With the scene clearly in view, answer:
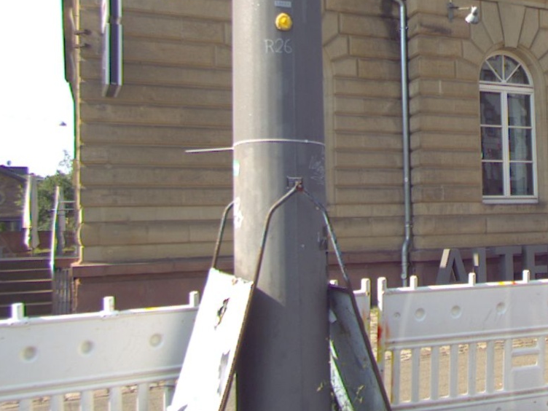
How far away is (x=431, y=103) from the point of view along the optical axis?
12098mm

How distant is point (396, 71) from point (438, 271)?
11.3 feet

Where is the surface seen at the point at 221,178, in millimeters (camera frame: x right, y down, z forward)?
(-757, -401, 11703)

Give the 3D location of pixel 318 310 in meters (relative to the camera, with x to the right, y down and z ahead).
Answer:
(0.70, 1.53, 11.17)

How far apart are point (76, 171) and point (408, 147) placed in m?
5.23

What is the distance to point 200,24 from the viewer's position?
1168 cm

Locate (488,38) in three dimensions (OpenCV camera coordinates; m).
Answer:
(3.82, -2.88, 12.45)

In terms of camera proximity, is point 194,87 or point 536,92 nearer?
point 194,87

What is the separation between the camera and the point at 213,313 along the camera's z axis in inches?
447

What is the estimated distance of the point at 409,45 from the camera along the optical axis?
1245cm

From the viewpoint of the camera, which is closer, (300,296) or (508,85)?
(300,296)

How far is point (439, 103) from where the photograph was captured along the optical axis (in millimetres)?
12138

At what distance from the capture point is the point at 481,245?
1170 centimetres

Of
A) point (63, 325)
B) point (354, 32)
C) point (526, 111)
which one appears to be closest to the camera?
point (63, 325)

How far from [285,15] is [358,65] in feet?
29.7

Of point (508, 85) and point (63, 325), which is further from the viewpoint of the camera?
point (508, 85)

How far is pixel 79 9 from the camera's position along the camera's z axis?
11189 millimetres

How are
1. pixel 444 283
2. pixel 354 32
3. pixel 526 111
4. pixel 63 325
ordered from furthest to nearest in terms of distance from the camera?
pixel 526 111, pixel 354 32, pixel 444 283, pixel 63 325

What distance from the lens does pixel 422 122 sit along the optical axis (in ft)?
39.6

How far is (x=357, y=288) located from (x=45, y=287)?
185 inches

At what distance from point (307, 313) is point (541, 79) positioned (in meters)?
6.23

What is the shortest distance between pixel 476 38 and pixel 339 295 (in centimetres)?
498

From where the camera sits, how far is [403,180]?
12471mm
